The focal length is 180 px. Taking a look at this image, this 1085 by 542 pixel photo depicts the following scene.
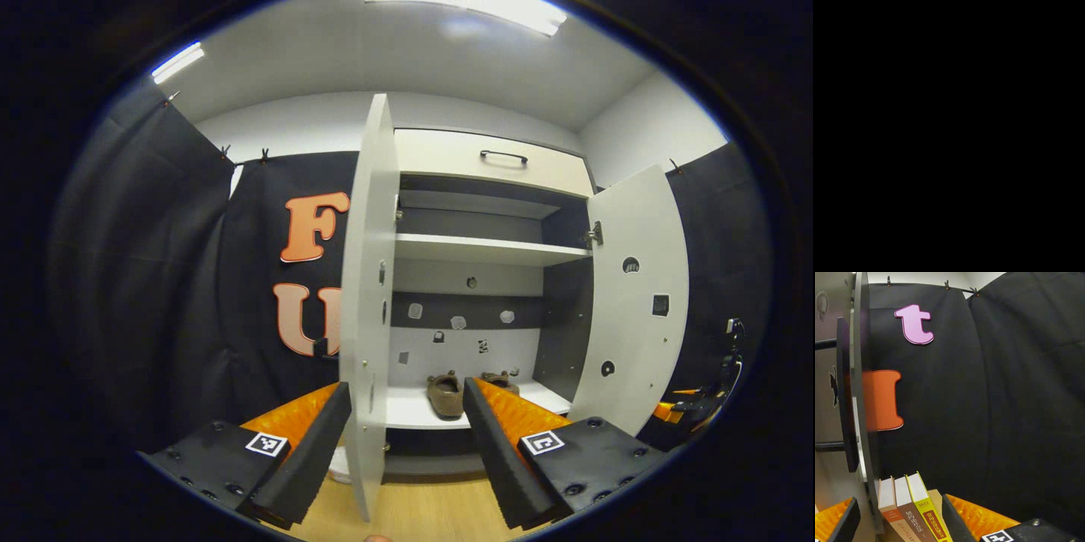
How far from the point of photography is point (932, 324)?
2.813 ft

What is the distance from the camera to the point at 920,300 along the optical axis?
2.794ft

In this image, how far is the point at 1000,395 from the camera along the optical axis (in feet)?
3.045

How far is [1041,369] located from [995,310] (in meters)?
0.498

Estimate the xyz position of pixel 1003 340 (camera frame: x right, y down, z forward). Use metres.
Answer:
(0.326, -0.411, 0.887)

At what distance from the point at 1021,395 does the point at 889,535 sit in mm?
891

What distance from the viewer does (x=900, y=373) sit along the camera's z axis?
75.9 cm

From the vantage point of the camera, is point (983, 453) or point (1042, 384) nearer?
point (1042, 384)

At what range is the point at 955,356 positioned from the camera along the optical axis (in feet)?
2.893

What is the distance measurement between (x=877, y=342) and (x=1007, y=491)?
1091 millimetres

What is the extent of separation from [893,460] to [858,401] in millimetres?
529

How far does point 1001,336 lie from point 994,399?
0.409 metres

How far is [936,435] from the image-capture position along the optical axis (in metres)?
0.818

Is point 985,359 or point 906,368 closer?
point 906,368

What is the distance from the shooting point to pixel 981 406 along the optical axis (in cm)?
91.7

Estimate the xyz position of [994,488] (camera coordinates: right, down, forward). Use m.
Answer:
(0.288, 0.505, 0.883)

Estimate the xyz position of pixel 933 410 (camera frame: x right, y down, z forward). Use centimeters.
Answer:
(-7.8, 1.9, 81.6)

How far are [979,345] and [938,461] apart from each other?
0.753m

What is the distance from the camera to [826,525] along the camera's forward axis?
68mm

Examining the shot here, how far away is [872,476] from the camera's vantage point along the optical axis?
316 mm

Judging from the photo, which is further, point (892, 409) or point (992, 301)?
point (992, 301)
